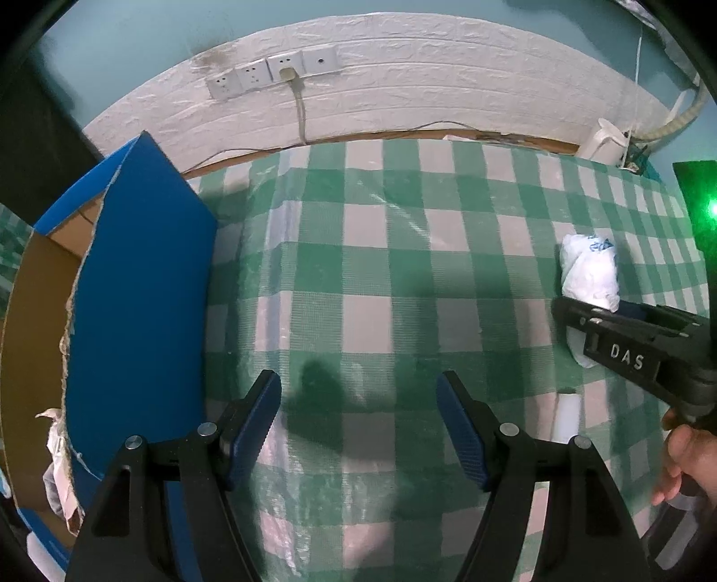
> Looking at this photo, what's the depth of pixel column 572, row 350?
15.2 centimetres
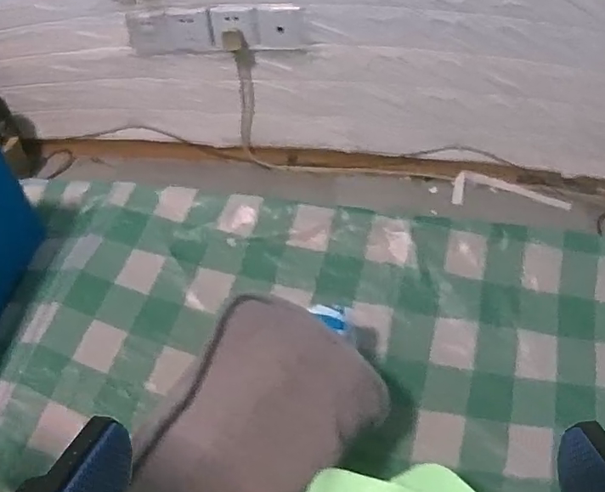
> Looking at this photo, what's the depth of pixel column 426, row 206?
94.8 centimetres
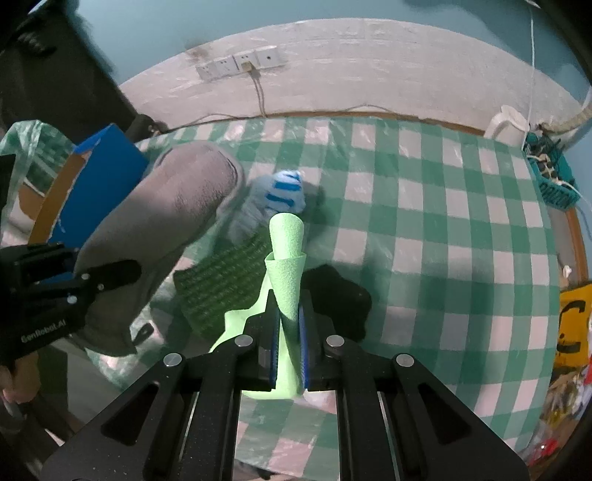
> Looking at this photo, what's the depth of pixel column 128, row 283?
13.7 centimetres
